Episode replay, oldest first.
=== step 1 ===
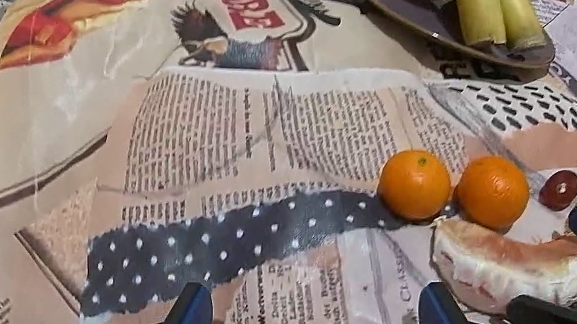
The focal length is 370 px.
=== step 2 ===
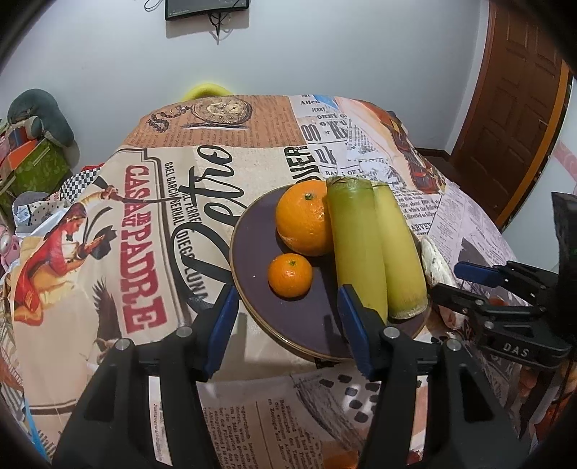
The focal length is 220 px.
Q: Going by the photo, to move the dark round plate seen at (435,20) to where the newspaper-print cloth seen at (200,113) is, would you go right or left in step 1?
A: left
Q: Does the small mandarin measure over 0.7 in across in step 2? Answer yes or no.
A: yes
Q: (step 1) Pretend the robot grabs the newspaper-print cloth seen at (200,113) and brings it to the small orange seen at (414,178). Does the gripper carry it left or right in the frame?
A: right
